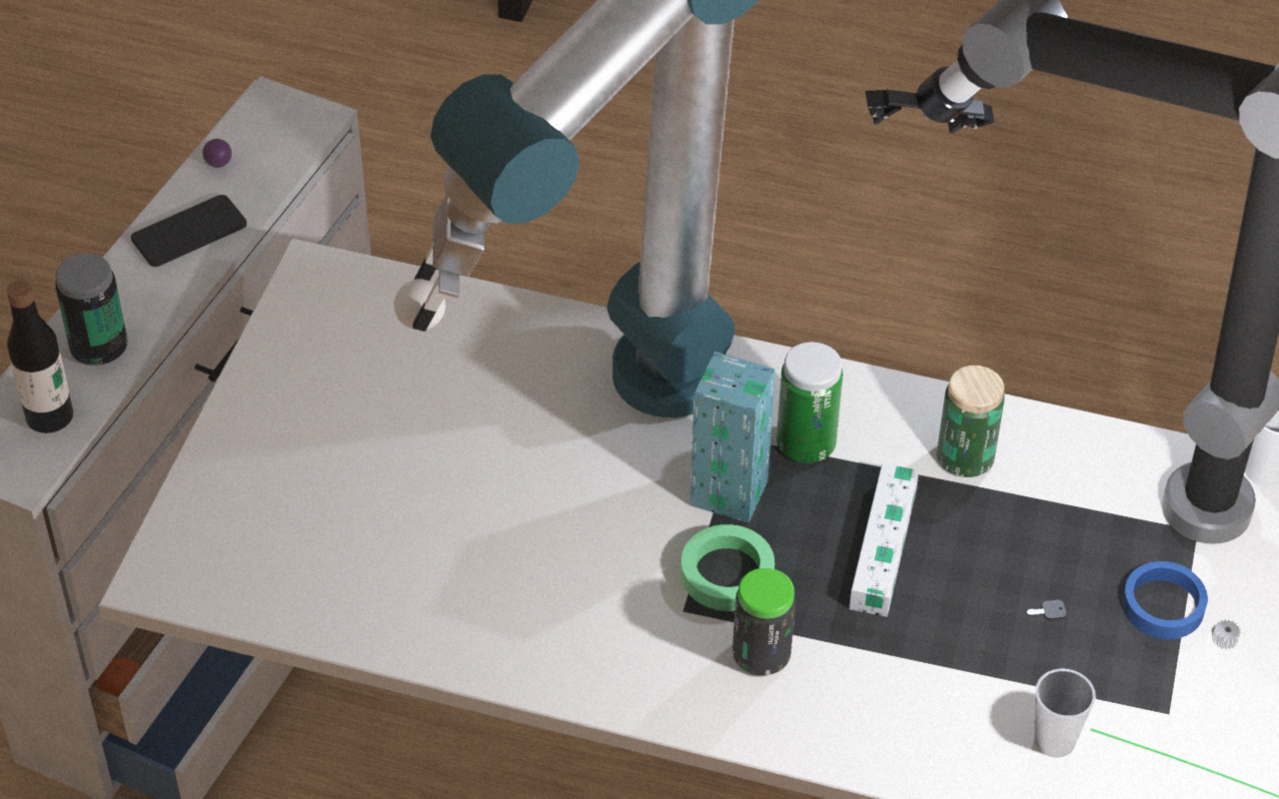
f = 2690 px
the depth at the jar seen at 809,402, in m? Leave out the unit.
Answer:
3.18
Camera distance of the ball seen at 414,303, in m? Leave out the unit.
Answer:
2.95
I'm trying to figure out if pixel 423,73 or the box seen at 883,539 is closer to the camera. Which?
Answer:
box seen at 883,539
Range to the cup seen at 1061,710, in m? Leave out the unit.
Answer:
3.00
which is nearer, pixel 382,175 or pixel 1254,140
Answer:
pixel 1254,140
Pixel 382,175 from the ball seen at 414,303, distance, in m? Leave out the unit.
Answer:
1.71
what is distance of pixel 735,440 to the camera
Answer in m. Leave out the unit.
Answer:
3.10
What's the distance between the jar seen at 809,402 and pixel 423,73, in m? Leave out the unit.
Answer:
1.81
